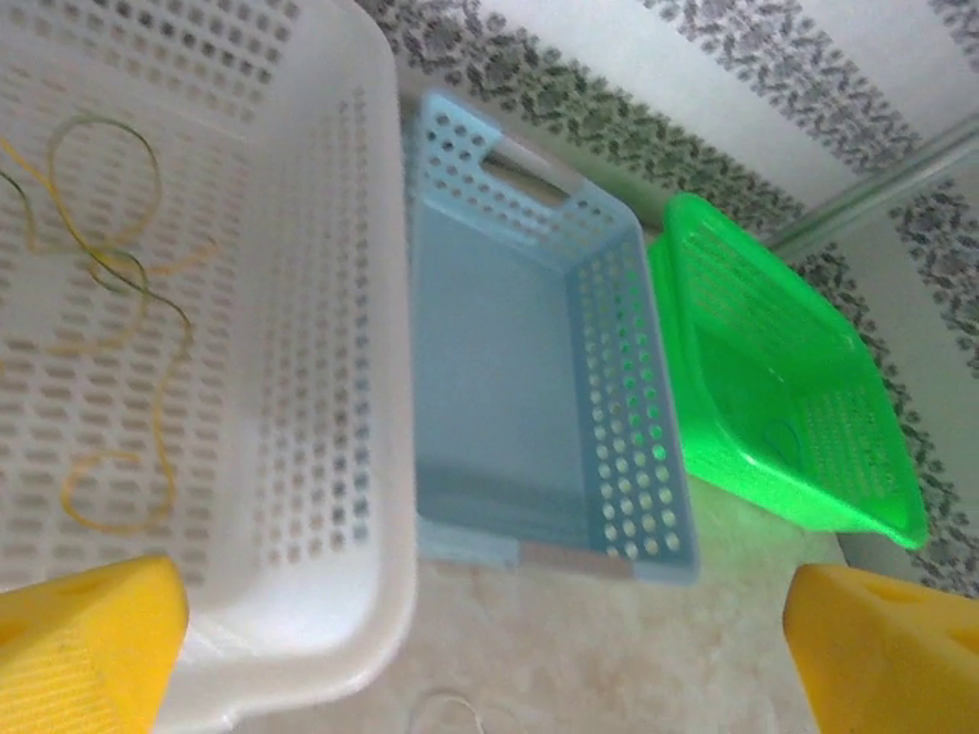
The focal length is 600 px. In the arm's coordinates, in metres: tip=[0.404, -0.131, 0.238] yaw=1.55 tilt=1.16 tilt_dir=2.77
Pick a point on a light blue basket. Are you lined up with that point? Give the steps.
Light blue basket: pixel (548, 447)
Spot straight below the gripper: (229, 665)
Error right in the image ≈ 0.221 m
Error up in the image ≈ 0.173 m
Image right, in the arm's axes = (cos(yaw), sin(yaw)) = (cos(1.55), sin(1.55)) = (0.021, 1.000)
Image up, in the arm's axes = (-sin(yaw), cos(yaw)) = (-1.000, 0.021)
Move = error right * image right + error up * image up = 0.221 * (0.021, 1.000) + 0.173 * (-1.000, 0.021) = (-0.168, 0.225) m
Goal = tip + move = (0.404, -0.131) + (-0.168, 0.225) = (0.236, 0.094) m
Distance to move = sqrt((-0.168)^2 + 0.225^2) = 0.281 m
Lined up (within 0.02 m)? 0.281 >= 0.02, so no
